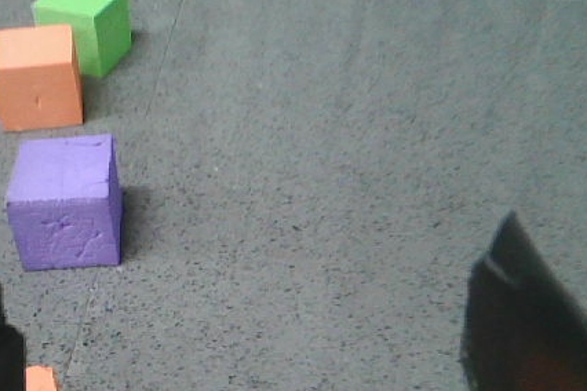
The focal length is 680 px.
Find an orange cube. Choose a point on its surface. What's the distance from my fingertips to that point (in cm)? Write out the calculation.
Where the fingertips would meet: pixel (242, 321), depth ≈ 11.7 cm
Orange cube: pixel (33, 76), depth ≈ 50.6 cm
Forward = object depth - fingertip depth = 50.6 - 11.7 = 38.9 cm
Right of the fingertips ≈ -14.5 cm
Down from the fingertips ≈ -7.6 cm
Distance = sqrt(forward^2 + right^2 + down^2) = sqrt(38.9^2 + (-14.5)^2 + (-7.6)^2) = 42.2 cm
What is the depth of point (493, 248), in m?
0.114
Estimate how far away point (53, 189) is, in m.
0.395
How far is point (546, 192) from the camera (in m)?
0.481
